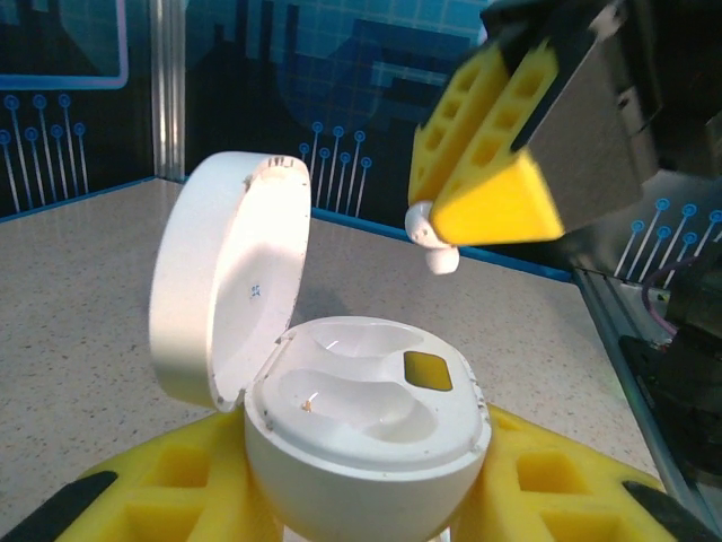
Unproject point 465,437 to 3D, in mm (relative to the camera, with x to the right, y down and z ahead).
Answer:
(15, 23, 62)

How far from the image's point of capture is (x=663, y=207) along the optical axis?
2.075 feet

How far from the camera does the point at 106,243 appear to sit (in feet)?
1.672

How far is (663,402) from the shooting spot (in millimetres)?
393

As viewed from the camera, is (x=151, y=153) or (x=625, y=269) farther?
(x=151, y=153)

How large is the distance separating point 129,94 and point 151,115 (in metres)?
0.062

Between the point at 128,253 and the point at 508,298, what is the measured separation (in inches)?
18.10

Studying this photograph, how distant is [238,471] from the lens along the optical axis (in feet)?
0.200

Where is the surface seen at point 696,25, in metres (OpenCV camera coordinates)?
(0.096, -0.070, 0.125)

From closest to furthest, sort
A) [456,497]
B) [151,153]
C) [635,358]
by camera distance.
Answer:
[456,497], [635,358], [151,153]

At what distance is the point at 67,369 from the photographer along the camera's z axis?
32.1cm

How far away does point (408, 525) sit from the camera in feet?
0.193

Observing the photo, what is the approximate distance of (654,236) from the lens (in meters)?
0.650

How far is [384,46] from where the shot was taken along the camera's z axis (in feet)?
2.143

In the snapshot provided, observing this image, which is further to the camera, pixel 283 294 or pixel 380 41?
pixel 380 41

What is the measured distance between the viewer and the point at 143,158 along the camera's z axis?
0.766 m

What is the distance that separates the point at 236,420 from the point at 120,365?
1.022ft

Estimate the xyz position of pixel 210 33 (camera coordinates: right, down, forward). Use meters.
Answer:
(-0.246, -0.387, 0.711)

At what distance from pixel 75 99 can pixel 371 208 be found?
46.3cm

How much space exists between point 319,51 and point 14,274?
510 mm

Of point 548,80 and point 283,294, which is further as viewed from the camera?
point 548,80

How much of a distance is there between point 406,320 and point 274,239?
38.4cm

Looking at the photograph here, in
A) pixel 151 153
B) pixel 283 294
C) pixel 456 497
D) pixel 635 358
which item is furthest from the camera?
pixel 151 153
